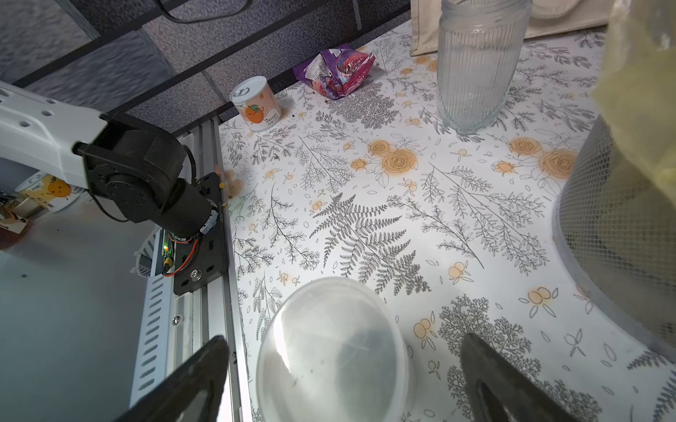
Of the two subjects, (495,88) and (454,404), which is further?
(495,88)

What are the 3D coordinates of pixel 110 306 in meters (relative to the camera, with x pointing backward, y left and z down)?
(-0.323, 0.317, 0.119)

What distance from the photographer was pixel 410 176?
29.9 centimetres

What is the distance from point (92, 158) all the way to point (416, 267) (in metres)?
0.327

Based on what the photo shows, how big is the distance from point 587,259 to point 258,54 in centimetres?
60.4

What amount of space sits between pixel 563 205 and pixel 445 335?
0.506 feet

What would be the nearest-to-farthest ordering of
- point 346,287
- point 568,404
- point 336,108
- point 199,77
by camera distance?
1. point 346,287
2. point 568,404
3. point 336,108
4. point 199,77

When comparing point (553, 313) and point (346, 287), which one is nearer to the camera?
point (346, 287)

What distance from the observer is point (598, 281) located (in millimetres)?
172

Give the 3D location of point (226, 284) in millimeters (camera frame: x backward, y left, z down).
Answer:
(-290, 140, 82)

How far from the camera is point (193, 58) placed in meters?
0.472

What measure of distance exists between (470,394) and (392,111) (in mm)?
363

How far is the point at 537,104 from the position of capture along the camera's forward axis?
0.306m

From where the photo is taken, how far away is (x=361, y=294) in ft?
0.357

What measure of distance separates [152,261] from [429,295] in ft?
1.240

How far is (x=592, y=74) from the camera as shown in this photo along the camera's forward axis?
303mm

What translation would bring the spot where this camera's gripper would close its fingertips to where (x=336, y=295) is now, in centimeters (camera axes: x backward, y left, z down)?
(-1.6, 0.3, -1.4)

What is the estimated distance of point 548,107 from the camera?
29.7cm

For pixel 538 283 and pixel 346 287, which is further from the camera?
pixel 538 283

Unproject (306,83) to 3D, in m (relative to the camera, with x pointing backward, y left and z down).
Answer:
(-0.483, 0.070, -0.247)

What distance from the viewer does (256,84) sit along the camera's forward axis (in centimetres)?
42.9

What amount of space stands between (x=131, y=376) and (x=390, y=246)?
0.315m

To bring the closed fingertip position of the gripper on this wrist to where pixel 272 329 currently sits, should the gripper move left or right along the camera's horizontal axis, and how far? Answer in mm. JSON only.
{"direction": "left", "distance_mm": 33}

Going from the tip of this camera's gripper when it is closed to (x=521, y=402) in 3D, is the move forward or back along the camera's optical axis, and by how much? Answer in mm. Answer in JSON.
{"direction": "back", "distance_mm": 30}

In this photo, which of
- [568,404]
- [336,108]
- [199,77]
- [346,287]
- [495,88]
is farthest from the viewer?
[199,77]

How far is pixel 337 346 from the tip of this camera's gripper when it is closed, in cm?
0.5

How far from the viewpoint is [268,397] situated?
0.097 m
